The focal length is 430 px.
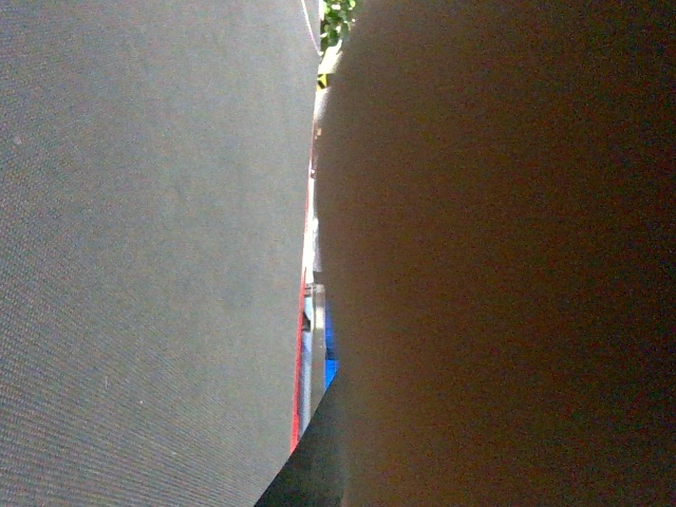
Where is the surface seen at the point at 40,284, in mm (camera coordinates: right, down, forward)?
(-144, 10, 198)

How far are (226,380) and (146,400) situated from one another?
11.6 cm

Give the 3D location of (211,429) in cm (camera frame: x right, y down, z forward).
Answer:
(-10.8, 13.2, 33.7)

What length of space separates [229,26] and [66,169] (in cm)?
37.7

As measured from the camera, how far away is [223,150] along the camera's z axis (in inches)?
17.40

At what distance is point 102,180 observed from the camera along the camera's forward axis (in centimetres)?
25.0

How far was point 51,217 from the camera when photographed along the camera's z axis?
21.0cm

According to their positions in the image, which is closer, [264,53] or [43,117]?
[43,117]

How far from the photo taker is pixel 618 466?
41mm

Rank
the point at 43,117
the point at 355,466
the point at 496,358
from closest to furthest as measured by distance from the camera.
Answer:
1. the point at 496,358
2. the point at 355,466
3. the point at 43,117

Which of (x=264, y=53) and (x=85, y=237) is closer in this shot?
(x=85, y=237)

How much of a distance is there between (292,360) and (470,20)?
0.56 metres

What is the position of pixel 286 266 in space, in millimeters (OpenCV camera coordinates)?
(-89, 5, 618)

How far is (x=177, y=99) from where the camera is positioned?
1.168ft

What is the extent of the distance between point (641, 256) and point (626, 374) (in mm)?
12

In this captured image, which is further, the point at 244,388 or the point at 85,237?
the point at 244,388

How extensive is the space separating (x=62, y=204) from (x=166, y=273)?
0.09 m

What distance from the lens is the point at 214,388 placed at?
0.35 metres

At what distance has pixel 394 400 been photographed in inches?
2.09

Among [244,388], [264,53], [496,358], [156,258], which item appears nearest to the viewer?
[496,358]

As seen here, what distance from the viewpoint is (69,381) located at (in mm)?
207

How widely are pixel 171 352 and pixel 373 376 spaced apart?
275mm

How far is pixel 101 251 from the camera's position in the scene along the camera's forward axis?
0.24 meters
